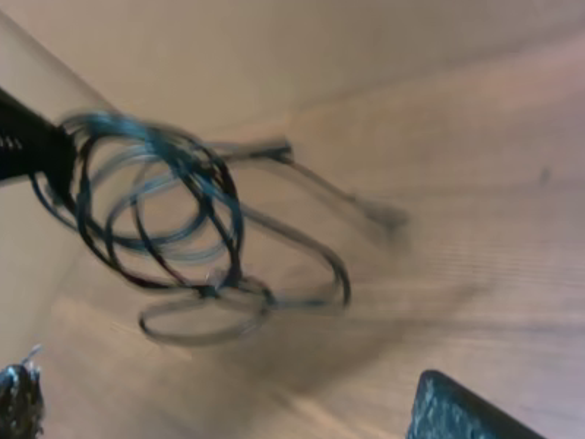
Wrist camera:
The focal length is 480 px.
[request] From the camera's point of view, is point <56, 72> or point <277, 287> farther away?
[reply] point <56, 72>
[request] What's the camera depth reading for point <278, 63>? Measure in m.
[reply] 0.636
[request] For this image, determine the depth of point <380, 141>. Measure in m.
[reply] 0.536
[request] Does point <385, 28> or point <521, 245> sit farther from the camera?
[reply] point <385, 28>
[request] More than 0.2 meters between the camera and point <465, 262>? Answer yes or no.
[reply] Yes.
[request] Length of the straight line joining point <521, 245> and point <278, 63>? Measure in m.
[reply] 0.397
